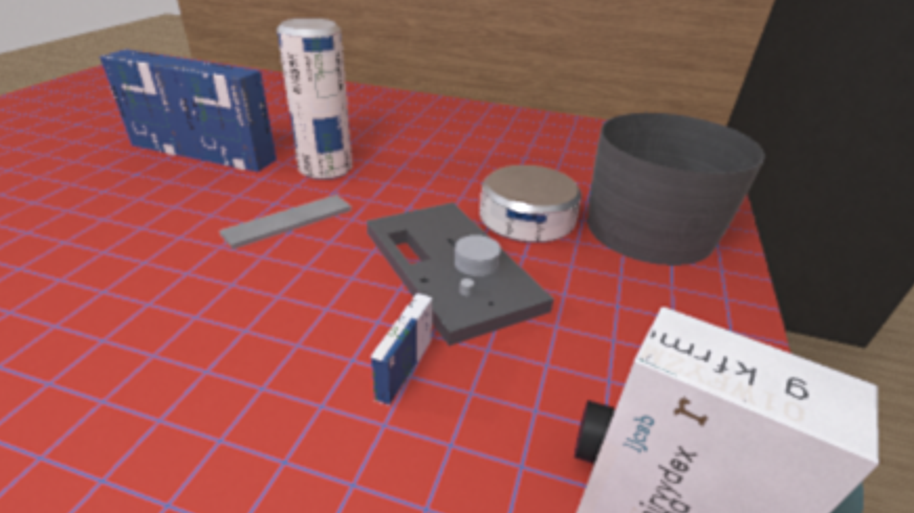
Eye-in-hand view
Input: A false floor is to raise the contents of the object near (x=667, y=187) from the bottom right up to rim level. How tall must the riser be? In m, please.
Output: 0.080 metres.
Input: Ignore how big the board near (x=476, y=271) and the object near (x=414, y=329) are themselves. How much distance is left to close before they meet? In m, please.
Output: 0.008 metres.
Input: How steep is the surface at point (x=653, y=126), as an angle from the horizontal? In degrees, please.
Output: 88 deg.
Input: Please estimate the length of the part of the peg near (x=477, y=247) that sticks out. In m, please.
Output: 0.014 metres.
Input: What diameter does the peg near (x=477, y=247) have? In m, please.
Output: 0.033 metres.
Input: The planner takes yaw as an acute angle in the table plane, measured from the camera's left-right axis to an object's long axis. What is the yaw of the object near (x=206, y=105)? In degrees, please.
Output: 19 deg.
